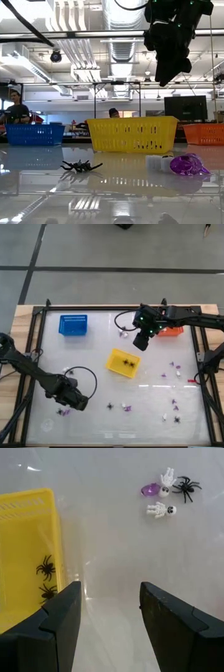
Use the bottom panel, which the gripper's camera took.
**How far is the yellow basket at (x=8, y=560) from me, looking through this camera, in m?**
0.275 metres

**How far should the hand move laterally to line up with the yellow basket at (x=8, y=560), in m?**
left by 0.131 metres

